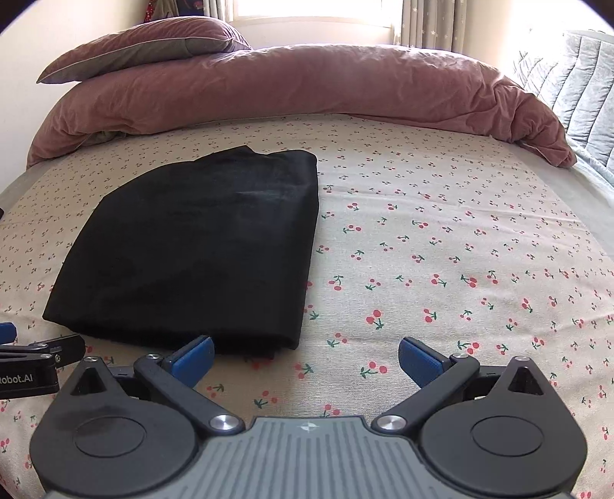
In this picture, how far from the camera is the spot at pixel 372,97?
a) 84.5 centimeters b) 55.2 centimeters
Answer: b) 55.2 centimeters
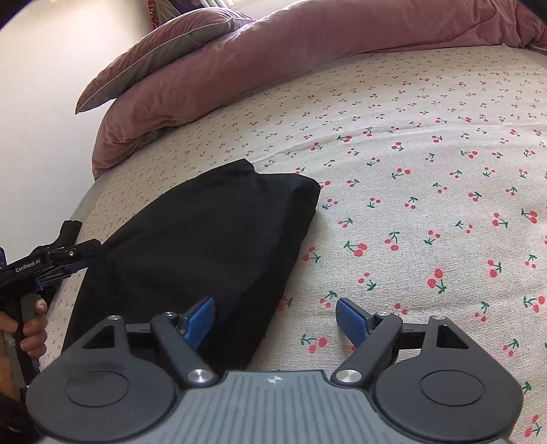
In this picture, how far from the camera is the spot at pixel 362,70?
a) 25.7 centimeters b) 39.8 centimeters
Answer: b) 39.8 centimeters
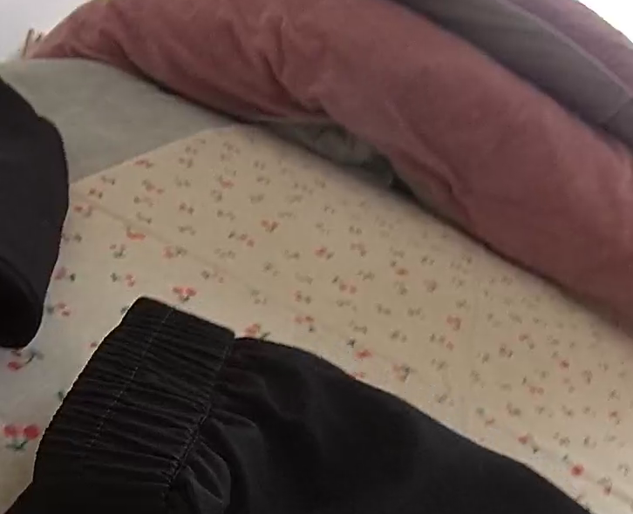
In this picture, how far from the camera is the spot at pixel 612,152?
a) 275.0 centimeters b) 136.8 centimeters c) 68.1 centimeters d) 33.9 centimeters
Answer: c) 68.1 centimeters
